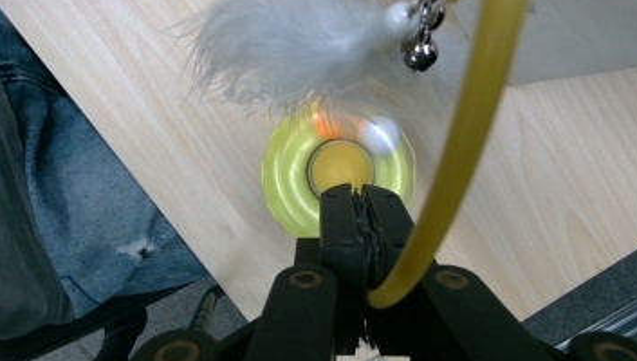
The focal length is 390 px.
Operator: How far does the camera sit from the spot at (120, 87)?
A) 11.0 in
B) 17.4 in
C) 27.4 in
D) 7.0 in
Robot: A) 11.0 in
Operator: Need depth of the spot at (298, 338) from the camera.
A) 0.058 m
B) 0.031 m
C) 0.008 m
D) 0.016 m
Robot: A) 0.058 m
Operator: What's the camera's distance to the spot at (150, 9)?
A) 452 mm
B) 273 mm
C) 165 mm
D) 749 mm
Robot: B) 273 mm
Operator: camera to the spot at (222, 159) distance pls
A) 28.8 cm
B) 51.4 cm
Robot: A) 28.8 cm
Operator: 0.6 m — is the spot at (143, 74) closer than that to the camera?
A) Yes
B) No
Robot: A) Yes
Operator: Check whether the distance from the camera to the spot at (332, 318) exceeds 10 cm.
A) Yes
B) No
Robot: B) No
